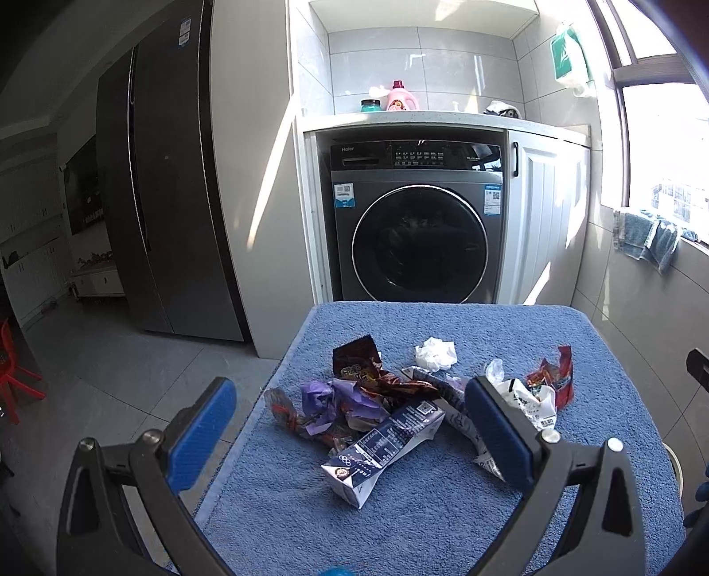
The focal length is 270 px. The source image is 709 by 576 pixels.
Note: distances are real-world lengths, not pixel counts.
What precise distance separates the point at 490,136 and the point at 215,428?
103.8 centimetres

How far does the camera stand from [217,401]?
0.289 feet

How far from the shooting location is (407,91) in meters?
1.149

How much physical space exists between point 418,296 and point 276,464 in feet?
2.698

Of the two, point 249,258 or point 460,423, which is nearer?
point 460,423

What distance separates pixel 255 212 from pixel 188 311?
71.1 cm

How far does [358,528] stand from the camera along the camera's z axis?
7.09 inches

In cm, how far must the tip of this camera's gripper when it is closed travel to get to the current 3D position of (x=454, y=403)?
16.8

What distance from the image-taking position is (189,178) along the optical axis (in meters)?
0.897

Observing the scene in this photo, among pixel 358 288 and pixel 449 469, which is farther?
pixel 358 288

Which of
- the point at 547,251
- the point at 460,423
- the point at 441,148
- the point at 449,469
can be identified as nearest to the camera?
the point at 449,469

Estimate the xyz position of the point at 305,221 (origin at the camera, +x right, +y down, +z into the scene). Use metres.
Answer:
(-0.152, -0.258, 0.879)

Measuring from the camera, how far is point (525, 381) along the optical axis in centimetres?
31.5

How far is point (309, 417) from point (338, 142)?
873 millimetres

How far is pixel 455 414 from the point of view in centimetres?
24.6

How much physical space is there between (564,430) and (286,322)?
0.991 meters

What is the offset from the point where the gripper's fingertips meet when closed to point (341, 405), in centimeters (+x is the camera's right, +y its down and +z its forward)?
(-0.9, 7.5, 13.4)

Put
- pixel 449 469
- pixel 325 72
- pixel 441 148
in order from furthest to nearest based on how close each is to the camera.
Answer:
pixel 325 72
pixel 441 148
pixel 449 469

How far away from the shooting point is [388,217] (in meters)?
0.865

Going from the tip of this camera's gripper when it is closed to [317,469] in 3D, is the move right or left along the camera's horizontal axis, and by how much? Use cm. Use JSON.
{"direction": "left", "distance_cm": 3.4}

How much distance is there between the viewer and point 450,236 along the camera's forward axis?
33.67 inches

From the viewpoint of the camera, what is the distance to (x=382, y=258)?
3.071ft

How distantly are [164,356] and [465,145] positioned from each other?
170.3 centimetres

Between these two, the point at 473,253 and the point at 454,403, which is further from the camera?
the point at 473,253

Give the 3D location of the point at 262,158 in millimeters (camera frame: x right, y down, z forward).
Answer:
(-292, -464, 782)

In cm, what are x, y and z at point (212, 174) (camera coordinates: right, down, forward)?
(-53.2, -47.8, 87.5)

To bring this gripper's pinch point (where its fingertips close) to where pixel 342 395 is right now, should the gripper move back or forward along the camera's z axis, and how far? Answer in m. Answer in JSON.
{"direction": "forward", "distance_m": 0.128}
